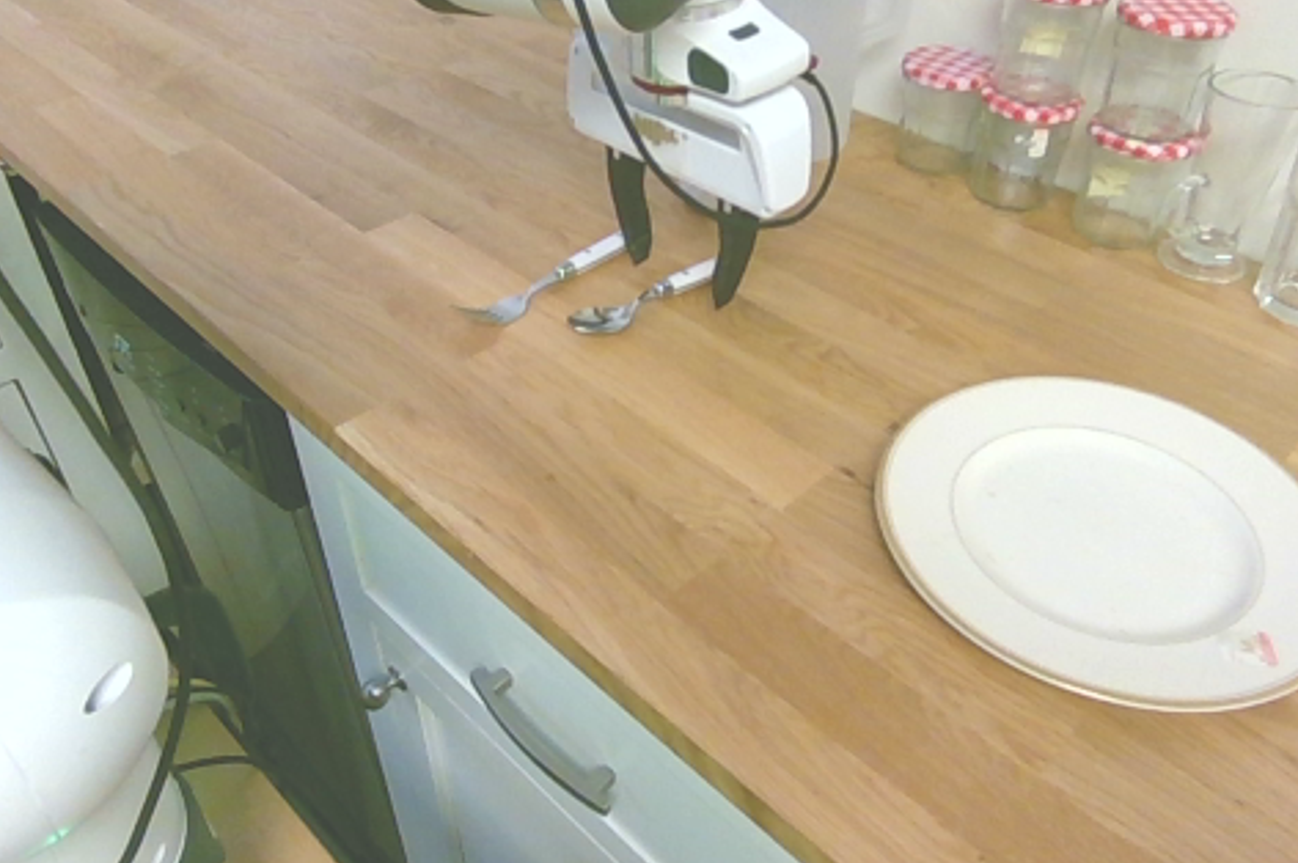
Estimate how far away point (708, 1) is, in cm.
63.3
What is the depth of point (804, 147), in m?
0.667
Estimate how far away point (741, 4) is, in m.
0.652
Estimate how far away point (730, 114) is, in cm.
64.7
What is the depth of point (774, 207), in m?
0.674
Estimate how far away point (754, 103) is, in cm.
64.2
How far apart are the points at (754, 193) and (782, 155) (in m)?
0.033
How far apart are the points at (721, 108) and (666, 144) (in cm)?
7.5
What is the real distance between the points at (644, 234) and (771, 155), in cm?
18.3
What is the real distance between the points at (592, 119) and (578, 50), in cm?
4.9
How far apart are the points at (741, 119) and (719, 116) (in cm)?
2.8
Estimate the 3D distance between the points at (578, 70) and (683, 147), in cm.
10.4
